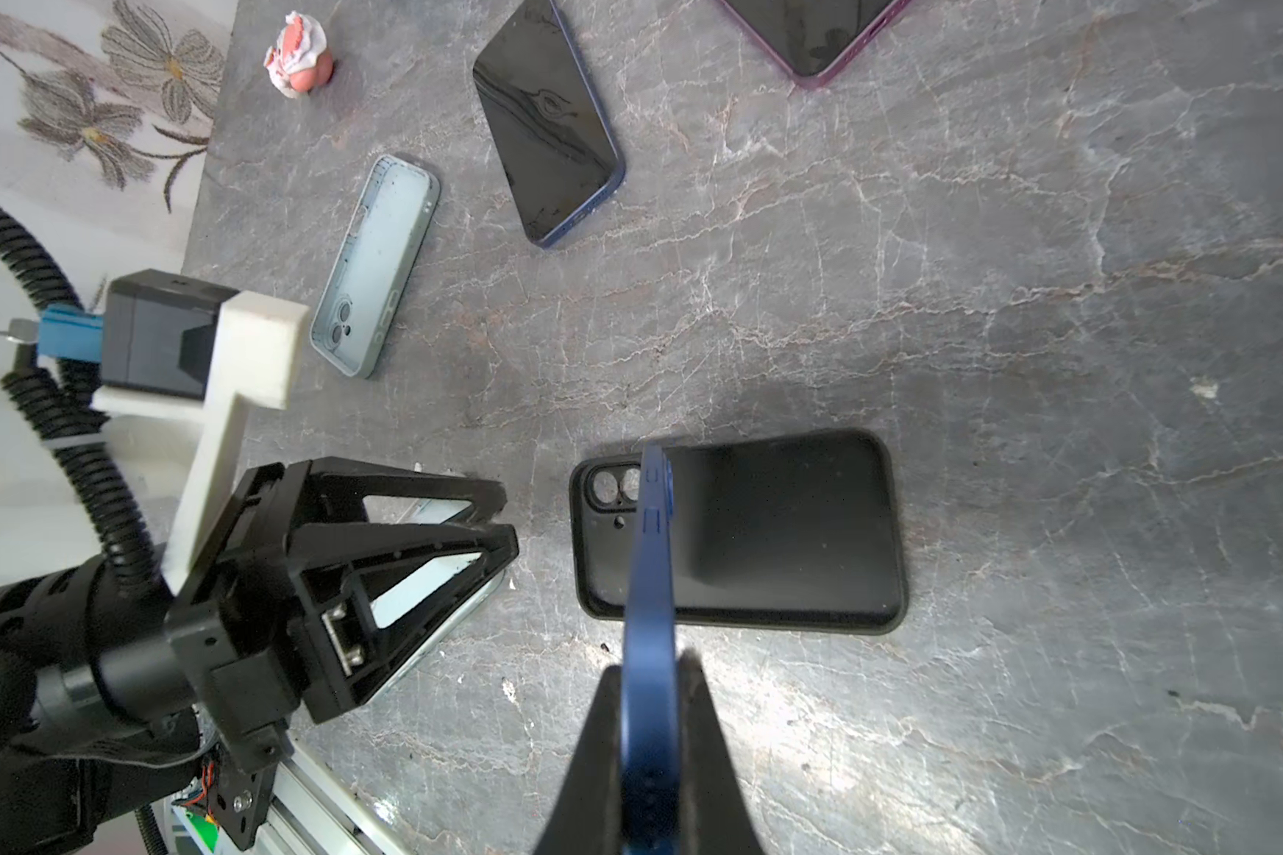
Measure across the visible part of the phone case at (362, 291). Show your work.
Real size ≈ 15.5 cm
Opposite edges: (334, 365), (413, 164)
Apparent size = sqrt((413 - 334)^2 + (365 - 164)^2) = 216 px
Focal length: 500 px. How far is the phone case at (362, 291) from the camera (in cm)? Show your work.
Depth = focal length * real size / apparent size = 500 * 15.5 / 216 = 35.9 cm
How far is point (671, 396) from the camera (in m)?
0.247
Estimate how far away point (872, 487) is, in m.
0.199
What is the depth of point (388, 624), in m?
0.199
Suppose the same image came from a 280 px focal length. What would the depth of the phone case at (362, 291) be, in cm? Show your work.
Depth = focal length * real size / apparent size = 280 * 15.5 / 216 = 20.1 cm
